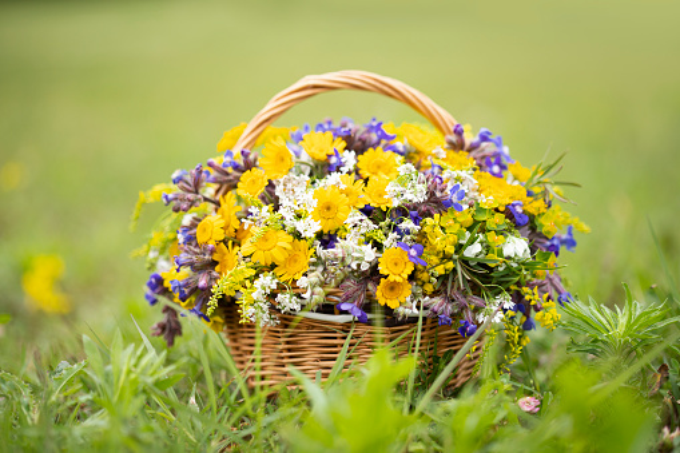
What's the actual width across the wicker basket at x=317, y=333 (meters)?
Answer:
The wicker basket at x=317, y=333 is roughly 0.228m across.
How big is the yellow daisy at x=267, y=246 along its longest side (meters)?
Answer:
Tip to tip, the yellow daisy at x=267, y=246 measures about 0.042m.
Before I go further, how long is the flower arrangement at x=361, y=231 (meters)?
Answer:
The longest measurement of the flower arrangement at x=361, y=231 is around 0.382m.
